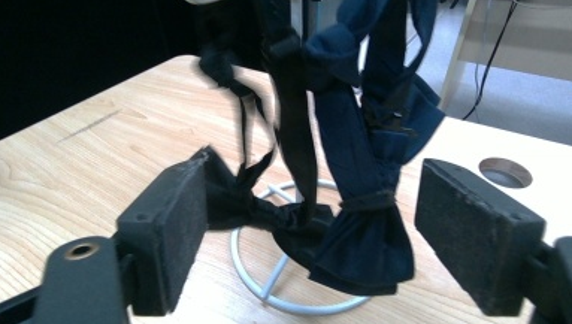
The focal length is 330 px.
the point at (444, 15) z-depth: 277.4 centimeters
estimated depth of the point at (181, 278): 7.9 centimeters
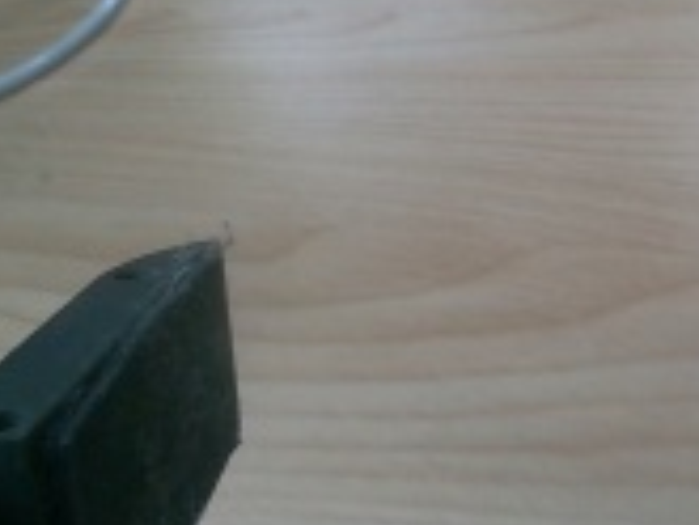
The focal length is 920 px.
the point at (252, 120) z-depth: 27.4 centimeters
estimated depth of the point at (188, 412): 9.1 centimeters
